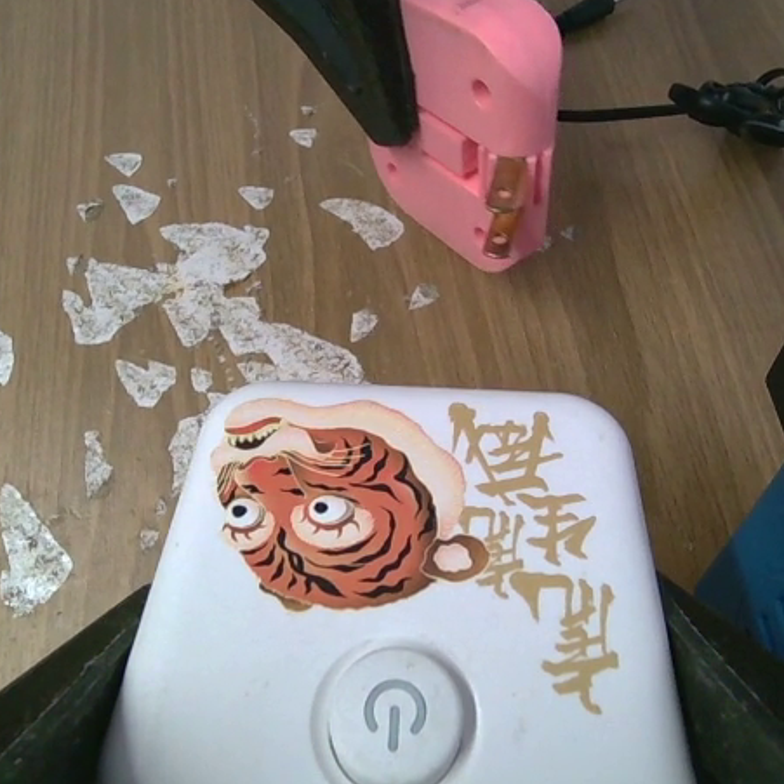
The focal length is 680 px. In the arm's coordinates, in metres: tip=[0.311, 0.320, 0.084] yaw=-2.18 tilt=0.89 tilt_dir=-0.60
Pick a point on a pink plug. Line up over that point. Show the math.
Pink plug: at (470, 179)
Where the gripper would land: (397, 617)
Gap right in the image ~ 0.018 m
Gap up in the image ~ 0.102 m
Image right, in the arm's axes = (cos(yaw), sin(yaw)) = (cos(-2.18), sin(-2.18)) = (-0.572, -0.820)
Image up, in the arm's axes = (-sin(yaw), cos(yaw)) = (0.820, -0.572)
Move = gap right * image right + gap up * image up = 0.018 * (-0.572, -0.820) + 0.102 * (0.820, -0.572) = (0.073, -0.073) m
Target = tip + move = (0.311, 0.320) + (0.073, -0.073) = (0.384, 0.247) m
Length of the move = sqrt(0.073**2 + (-0.073)**2) = 0.103 m
Lined up before moving (within 0.02 m)? 0.103 >= 0.02, so no
